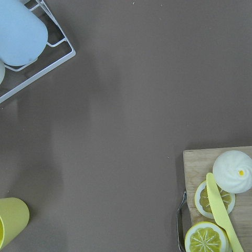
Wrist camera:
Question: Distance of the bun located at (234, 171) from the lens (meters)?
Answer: 0.313 meters.

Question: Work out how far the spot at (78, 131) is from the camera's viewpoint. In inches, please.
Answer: About 15.9 inches.

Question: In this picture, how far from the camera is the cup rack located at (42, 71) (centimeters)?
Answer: The cup rack located at (42, 71) sits about 41.6 centimeters away.

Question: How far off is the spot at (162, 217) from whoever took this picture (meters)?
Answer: Roughly 0.372 meters from the viewpoint.

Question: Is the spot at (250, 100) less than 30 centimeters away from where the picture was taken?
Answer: nope

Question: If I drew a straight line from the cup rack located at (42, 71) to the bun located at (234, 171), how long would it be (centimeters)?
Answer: The distance is about 33.5 centimeters.

